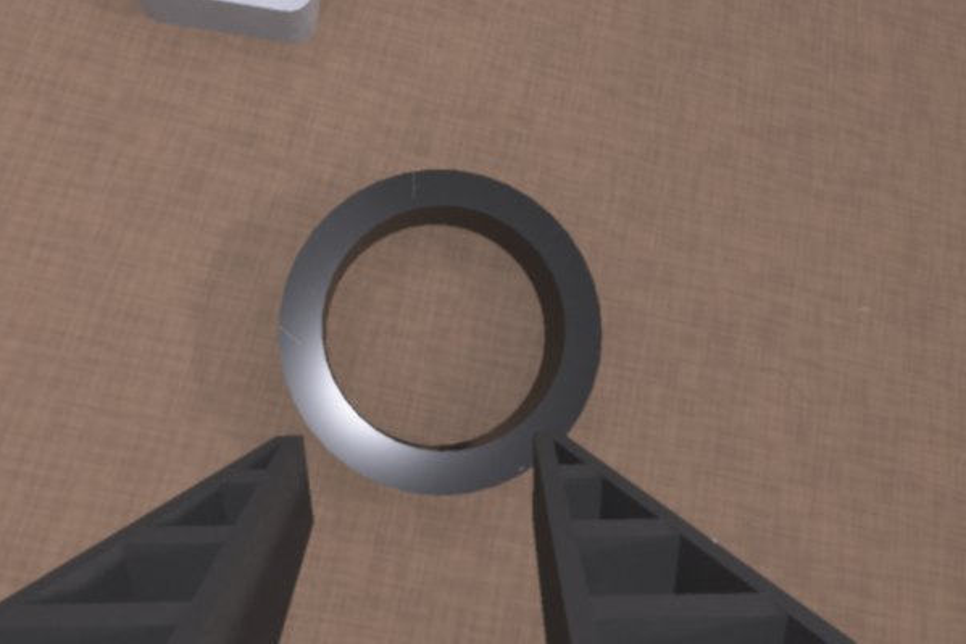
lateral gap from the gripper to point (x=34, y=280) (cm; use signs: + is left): 13
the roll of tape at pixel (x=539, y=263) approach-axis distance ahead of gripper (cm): 11
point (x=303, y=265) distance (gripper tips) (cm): 10
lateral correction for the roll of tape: right
